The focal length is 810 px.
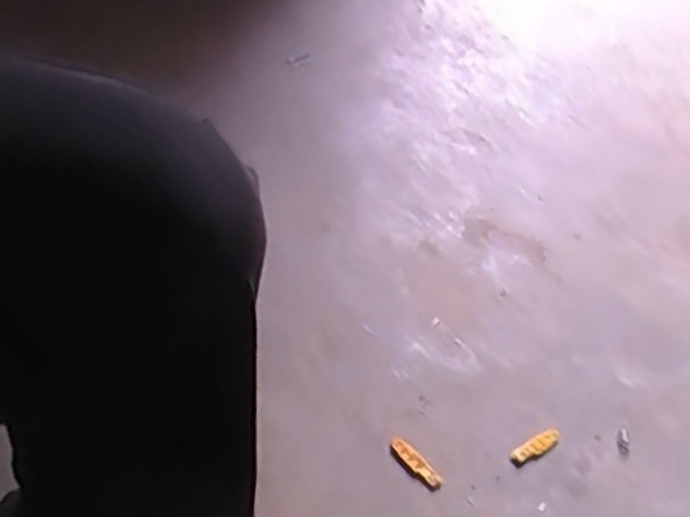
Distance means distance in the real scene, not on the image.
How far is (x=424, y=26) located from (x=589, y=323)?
61.4 centimetres

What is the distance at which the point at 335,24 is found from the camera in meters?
1.281

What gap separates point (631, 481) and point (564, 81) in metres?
0.698

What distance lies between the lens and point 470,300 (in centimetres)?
92.0

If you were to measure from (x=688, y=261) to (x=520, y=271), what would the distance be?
222 mm

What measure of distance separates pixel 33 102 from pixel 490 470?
557 mm

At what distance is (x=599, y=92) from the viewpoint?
1239 millimetres

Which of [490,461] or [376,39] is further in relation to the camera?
[376,39]

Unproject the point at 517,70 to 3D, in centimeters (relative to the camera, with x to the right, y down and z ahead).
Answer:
(27.3, -29.8, 126.5)

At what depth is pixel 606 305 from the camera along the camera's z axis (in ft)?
3.080

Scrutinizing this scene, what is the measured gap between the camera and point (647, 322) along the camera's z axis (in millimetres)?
923

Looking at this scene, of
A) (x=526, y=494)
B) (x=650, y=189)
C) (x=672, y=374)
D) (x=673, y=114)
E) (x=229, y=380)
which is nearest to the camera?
(x=229, y=380)

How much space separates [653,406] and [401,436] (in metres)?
0.271

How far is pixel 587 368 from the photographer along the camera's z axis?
0.857 meters

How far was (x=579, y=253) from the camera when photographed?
3.274 feet

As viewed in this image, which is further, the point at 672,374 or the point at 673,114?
the point at 673,114

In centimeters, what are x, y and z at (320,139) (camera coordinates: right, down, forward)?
(-3.4, -16.3, 110.7)

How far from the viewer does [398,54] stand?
125.3 centimetres

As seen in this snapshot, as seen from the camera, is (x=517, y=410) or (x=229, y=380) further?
(x=517, y=410)

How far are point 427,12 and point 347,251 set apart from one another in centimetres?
56.3

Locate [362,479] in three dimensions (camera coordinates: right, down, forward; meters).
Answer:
(0.016, 0.206, 0.751)

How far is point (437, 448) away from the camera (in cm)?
77.4

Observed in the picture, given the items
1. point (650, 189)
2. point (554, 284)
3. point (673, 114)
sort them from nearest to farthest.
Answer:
point (554, 284) → point (650, 189) → point (673, 114)
